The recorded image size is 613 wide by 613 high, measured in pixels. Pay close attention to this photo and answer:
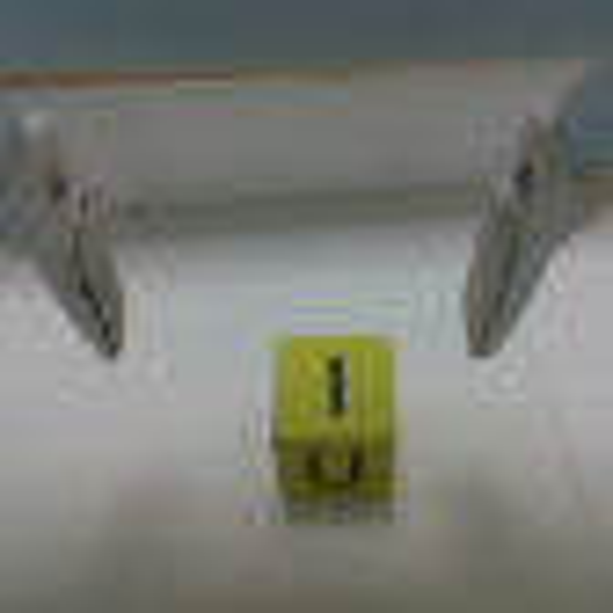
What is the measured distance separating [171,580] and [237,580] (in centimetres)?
1.8

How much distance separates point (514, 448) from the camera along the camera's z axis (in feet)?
0.774

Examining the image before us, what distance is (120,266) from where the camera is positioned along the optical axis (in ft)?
0.945

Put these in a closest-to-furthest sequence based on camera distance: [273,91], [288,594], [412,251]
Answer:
[288,594] → [273,91] → [412,251]

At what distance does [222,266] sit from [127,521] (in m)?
0.102

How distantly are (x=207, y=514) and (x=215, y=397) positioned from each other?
40 mm

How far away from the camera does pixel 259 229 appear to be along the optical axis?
0.299 m

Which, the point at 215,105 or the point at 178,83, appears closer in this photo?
the point at 178,83

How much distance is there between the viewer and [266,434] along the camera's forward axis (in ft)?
0.790

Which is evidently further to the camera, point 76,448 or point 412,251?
point 412,251

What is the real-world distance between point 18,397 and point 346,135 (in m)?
0.148

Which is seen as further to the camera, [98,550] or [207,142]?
[207,142]

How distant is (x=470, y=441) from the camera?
23.8 cm

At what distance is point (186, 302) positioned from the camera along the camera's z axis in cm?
27.6

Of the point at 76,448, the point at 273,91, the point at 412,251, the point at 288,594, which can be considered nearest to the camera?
the point at 288,594

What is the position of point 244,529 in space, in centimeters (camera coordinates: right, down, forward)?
(-2.0, 6.4, 22.1)

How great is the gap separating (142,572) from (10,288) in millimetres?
123

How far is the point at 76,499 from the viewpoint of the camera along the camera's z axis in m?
0.229

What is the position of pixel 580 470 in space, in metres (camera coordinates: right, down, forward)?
(0.080, 0.049, 0.231)

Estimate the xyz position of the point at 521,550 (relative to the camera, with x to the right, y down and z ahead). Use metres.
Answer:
(0.058, 0.068, 0.216)

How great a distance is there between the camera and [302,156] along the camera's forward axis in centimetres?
29.3

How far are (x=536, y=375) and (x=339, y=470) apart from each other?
3.15 inches

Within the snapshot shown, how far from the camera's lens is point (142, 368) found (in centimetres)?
25.8
